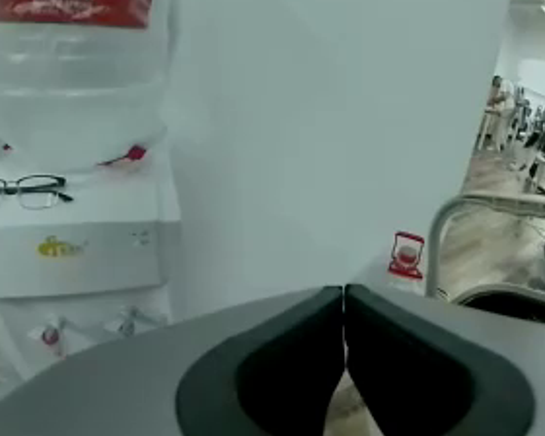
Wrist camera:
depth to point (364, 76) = 0.650 metres
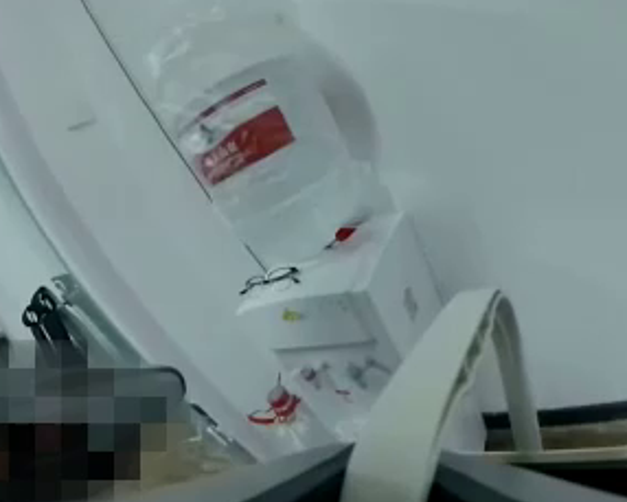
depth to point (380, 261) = 0.517 metres
